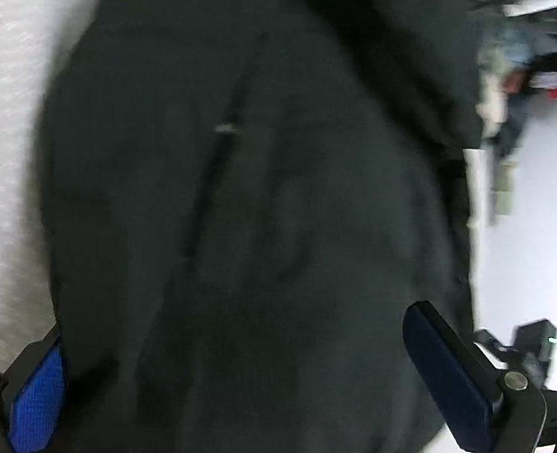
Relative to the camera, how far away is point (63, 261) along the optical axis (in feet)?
0.341

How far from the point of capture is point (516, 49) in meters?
1.719

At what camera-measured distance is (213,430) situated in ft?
0.432

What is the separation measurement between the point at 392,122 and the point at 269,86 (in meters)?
0.190

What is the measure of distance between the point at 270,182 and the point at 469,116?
0.301 metres

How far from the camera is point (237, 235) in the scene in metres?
0.175

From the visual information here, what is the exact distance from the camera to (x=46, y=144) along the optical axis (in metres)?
0.112

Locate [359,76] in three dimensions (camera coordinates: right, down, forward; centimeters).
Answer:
(8.0, -14.1, 32.0)

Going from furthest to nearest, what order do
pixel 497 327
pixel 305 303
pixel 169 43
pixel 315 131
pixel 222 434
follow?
pixel 497 327
pixel 315 131
pixel 305 303
pixel 169 43
pixel 222 434

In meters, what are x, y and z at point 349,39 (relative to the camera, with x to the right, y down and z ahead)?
(0.064, -0.161, 0.282)

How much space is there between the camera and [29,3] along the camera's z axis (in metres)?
0.112

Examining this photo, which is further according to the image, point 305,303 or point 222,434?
point 305,303

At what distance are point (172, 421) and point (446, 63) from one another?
0.342m

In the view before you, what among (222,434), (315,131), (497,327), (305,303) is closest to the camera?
(222,434)

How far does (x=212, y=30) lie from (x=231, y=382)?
191 millimetres

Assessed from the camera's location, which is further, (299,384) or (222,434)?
(299,384)

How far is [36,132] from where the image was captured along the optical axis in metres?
0.120

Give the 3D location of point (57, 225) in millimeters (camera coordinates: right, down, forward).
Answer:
(-74, 1, 106)

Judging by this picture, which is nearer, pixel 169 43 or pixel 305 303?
pixel 169 43

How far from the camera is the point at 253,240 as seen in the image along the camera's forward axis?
0.599 feet

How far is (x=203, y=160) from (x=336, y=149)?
125 millimetres

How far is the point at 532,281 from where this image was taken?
166.4cm

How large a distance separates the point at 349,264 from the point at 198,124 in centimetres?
13.1
